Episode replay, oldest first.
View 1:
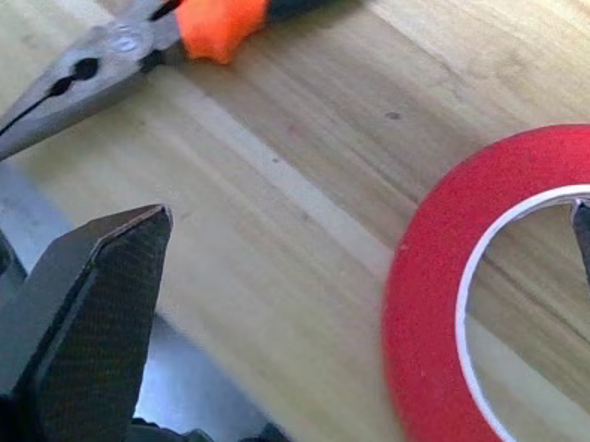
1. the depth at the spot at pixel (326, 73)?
17.8 cm
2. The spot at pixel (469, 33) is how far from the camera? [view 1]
18.2 cm
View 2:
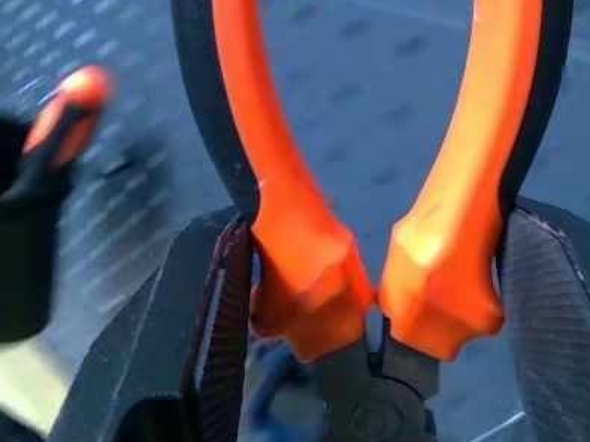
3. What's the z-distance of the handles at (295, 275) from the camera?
8.9 cm
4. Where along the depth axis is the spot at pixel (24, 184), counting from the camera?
29.1 cm
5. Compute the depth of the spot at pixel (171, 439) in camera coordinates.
6.3 cm
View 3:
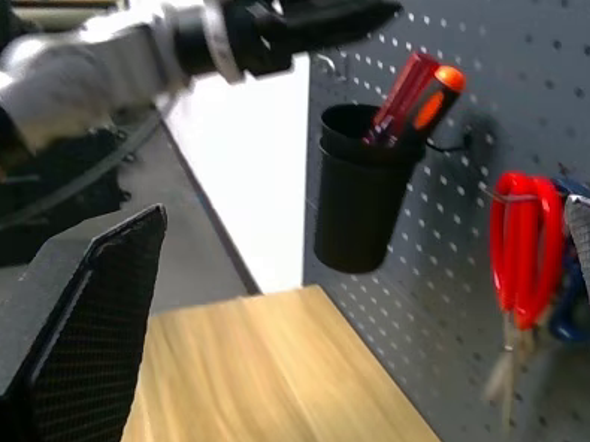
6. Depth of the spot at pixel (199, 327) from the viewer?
67.6 cm
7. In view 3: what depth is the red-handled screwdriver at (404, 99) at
37.7 cm
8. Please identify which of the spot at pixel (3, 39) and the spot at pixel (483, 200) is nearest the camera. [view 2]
the spot at pixel (483, 200)
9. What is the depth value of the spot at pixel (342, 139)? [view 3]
38.7 cm
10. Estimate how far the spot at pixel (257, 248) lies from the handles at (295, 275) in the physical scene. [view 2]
0.7 cm
